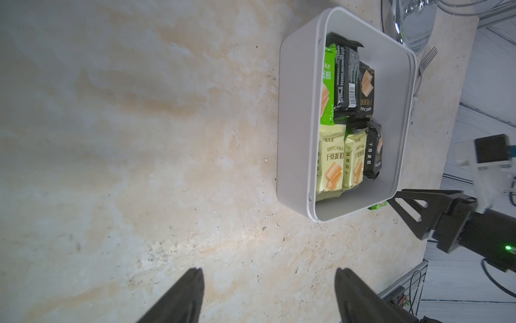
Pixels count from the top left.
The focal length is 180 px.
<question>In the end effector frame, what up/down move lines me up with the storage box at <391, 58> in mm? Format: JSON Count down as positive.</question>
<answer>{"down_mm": -101}</answer>
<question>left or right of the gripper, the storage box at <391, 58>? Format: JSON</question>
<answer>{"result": "right"}</answer>
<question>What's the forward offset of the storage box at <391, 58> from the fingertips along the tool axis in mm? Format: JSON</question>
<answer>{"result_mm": 209}</answer>
